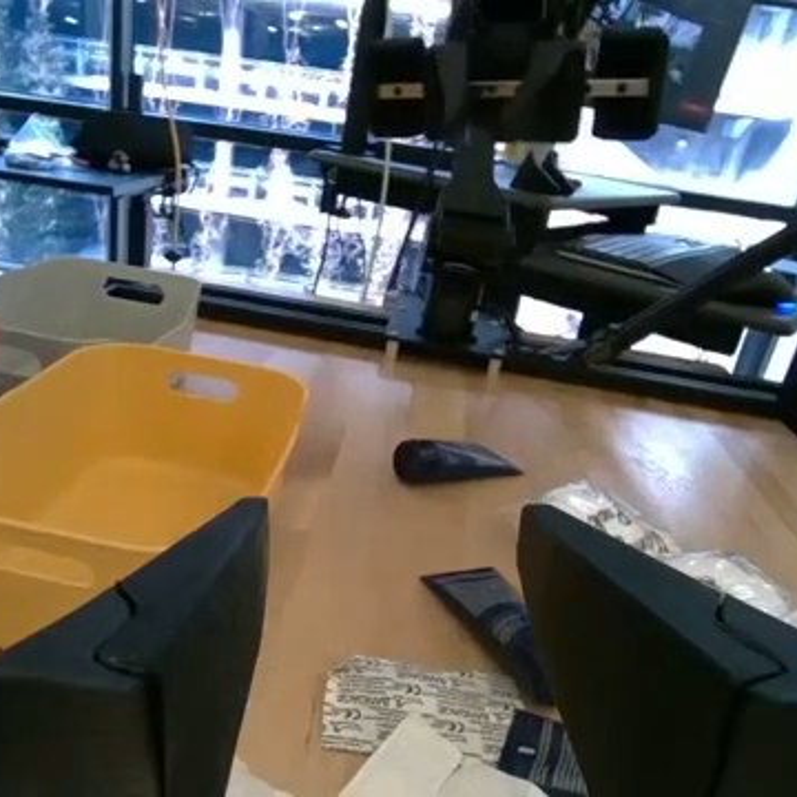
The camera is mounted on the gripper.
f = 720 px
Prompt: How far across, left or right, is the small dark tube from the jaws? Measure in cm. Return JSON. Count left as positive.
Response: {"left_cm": -6.7}

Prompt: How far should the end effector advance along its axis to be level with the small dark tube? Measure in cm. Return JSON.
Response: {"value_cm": 22.3}

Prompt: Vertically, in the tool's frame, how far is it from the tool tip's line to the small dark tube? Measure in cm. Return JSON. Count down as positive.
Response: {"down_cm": 16.6}

